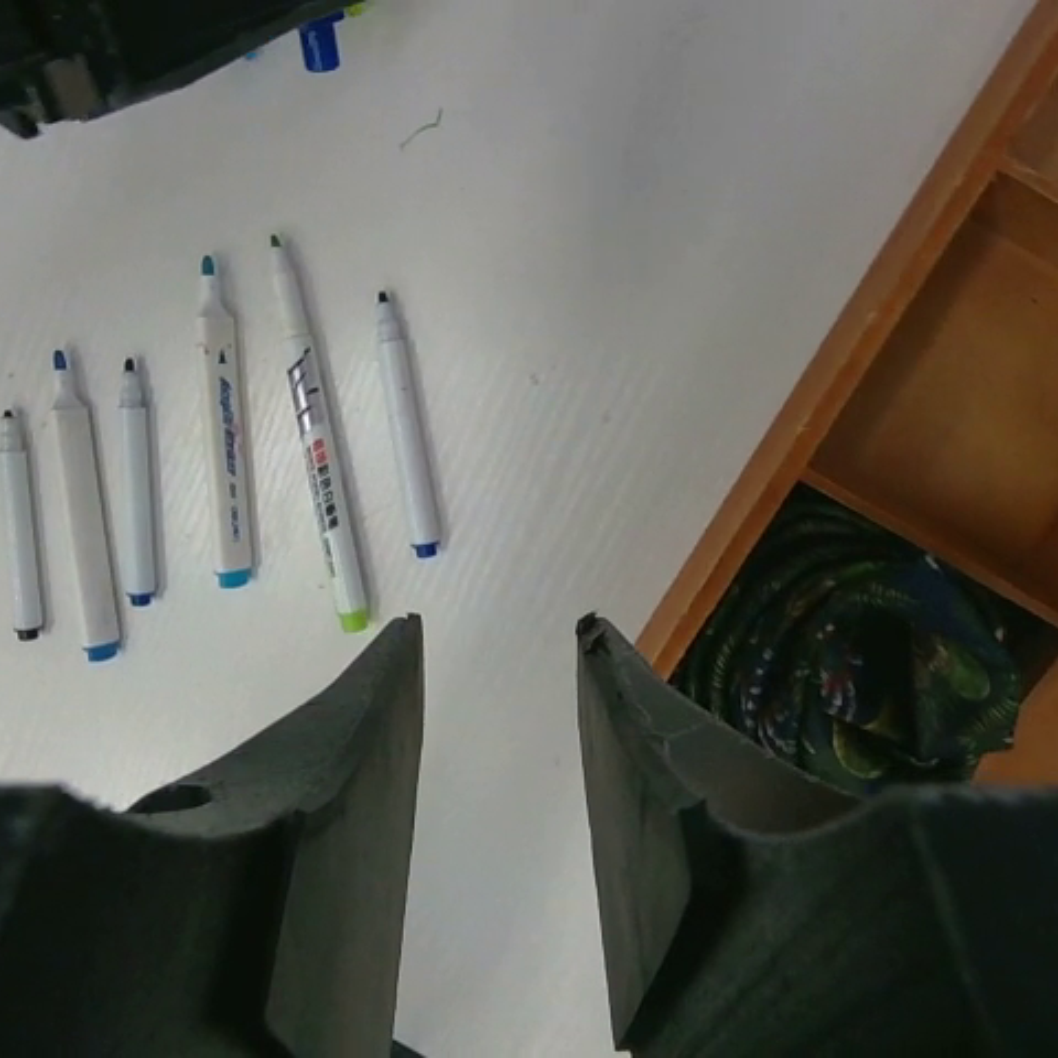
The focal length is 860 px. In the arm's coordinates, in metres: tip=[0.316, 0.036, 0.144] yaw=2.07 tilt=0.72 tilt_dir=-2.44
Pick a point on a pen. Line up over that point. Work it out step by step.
Pen: at (303, 364)
Where the gripper would land: (575, 509)
Offset right in the image ≈ -0.089 m
Offset up in the image ≈ 0.046 m
Image right, in the arm's axes = (cos(yaw), sin(yaw)) = (cos(2.07), sin(2.07)) = (-0.479, 0.878)
Image up, in the arm's axes = (-sin(yaw), cos(yaw)) = (-0.878, -0.479)
Move = offset right × image right + offset up × image up = -0.089 × (-0.479, 0.878) + 0.046 × (-0.878, -0.479) = (0.002, -0.100) m
Target = tip + move = (0.316, 0.036) + (0.002, -0.100) = (0.318, -0.064) m
Distance to move = √(0.002² + (-0.100)²) = 0.100 m
Lined up to begin with (within 0.02 m)? 0.100 ≥ 0.02, so no
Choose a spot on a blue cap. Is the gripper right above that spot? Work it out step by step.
Blue cap: at (318, 34)
Where the gripper would land: (575, 509)
Offset right in the image ≈ -0.057 m
Offset up in the image ≈ 0.123 m
Image right, in the arm's axes = (cos(yaw), sin(yaw)) = (cos(2.07), sin(2.07)) = (-0.479, 0.878)
Image up, in the arm's axes = (-sin(yaw), cos(yaw)) = (-0.878, -0.479)
Move = offset right × image right + offset up × image up = -0.057 × (-0.479, 0.878) + 0.123 × (-0.878, -0.479) = (-0.081, -0.109) m
Target = tip + move = (0.316, 0.036) + (-0.081, -0.109) = (0.235, -0.073) m
Distance to move = √((-0.081)² + (-0.109)²) = 0.136 m
Lined up (within 0.02 m)? 0.136 ≥ 0.02, so no
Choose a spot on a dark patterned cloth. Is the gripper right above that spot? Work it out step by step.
Dark patterned cloth: at (851, 655)
Where the gripper would land: (575, 509)
Offset right in the image ≈ 0.073 m
Offset up in the image ≈ -0.024 m
Image right, in the arm's axes = (cos(yaw), sin(yaw)) = (cos(2.07), sin(2.07)) = (-0.479, 0.878)
Image up, in the arm's axes = (-sin(yaw), cos(yaw)) = (-0.878, -0.479)
Move = offset right × image right + offset up × image up = 0.073 × (-0.479, 0.878) + (-0.024) × (-0.878, -0.479) = (-0.014, 0.076) m
Target = tip + move = (0.316, 0.036) + (-0.014, 0.076) = (0.302, 0.112) m
Distance to move = √((-0.014)² + 0.076²) = 0.077 m
Lined up (within 0.02 m)? 0.077 ≥ 0.02, so no
